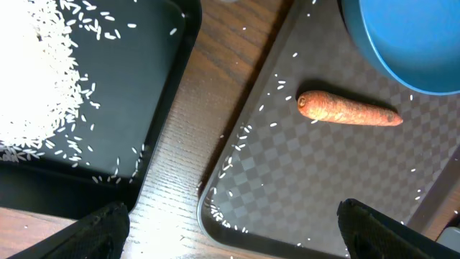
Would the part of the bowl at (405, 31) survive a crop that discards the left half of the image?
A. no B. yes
B
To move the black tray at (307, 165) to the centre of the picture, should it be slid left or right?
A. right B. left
B
